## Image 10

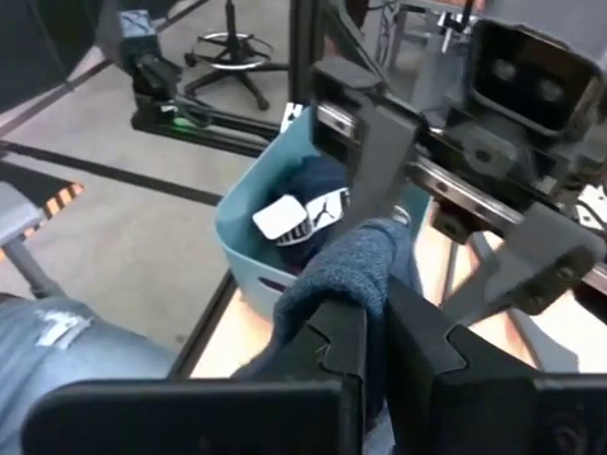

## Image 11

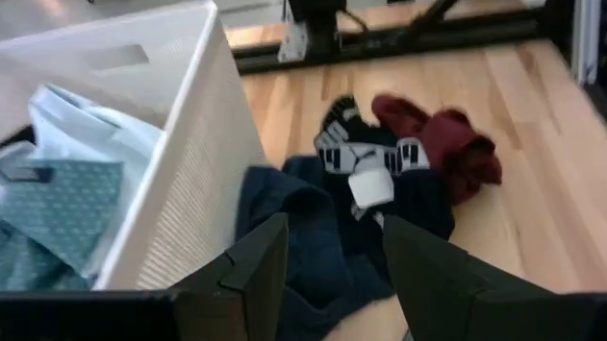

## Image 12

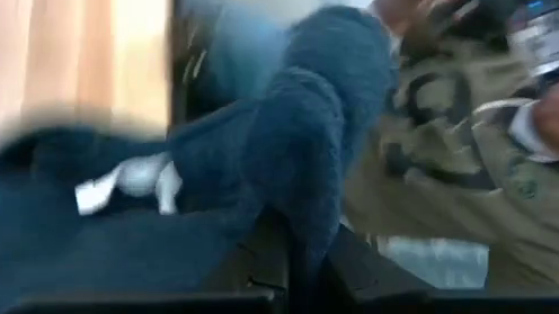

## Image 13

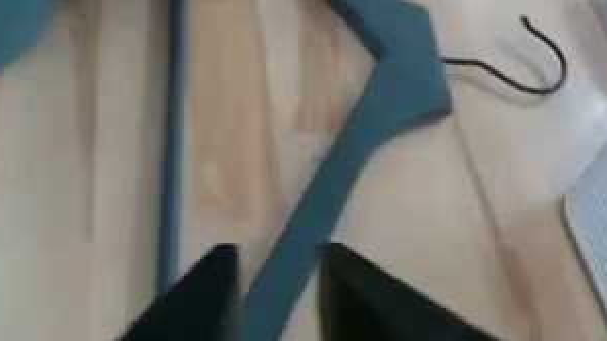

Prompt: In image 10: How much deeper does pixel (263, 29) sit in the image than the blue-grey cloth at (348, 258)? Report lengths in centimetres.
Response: 265.5 cm

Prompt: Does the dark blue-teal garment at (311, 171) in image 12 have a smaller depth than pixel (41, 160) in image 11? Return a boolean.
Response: true

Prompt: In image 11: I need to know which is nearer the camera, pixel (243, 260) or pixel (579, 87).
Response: pixel (243, 260)

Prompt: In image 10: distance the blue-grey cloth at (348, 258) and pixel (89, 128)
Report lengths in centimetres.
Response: 235.6 cm

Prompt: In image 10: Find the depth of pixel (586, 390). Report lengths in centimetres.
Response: 3.1 cm

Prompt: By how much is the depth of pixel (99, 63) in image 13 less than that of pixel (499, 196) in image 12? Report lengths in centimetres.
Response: 31.4 cm

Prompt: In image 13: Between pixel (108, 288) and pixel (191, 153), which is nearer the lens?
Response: pixel (108, 288)

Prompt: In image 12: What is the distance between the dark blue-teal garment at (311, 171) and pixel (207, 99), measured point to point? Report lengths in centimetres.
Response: 35.7 cm

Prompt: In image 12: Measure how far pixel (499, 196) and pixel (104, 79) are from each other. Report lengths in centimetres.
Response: 63.6 cm

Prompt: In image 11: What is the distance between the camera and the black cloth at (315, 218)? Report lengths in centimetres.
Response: 32.2 cm

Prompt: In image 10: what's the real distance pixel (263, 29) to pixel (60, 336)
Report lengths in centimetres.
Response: 261.6 cm

